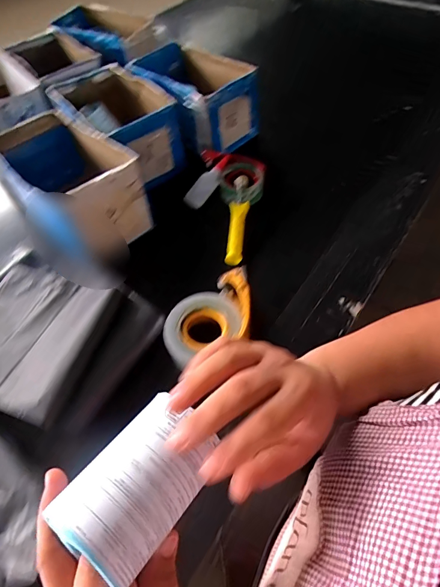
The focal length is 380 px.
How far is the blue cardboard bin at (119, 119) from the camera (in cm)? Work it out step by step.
Edge pixels: (77, 76), (182, 169)
Real size: about 30.7 cm
Apparent size = sqrt((182 - 77)^2 + (169 - 76)^2) = 140 px
Depth = focal length * real size / apparent size = 380 * 30.7 / 140 = 83.3 cm
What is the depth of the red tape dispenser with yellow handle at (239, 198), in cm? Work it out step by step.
Edge pixels: (257, 160), (225, 264)
Real size: about 21.6 cm
Apparent size = sqrt((257 - 225)^2 + (264 - 160)^2) = 109 px
Depth = focal length * real size / apparent size = 380 * 21.6 / 109 = 75.3 cm
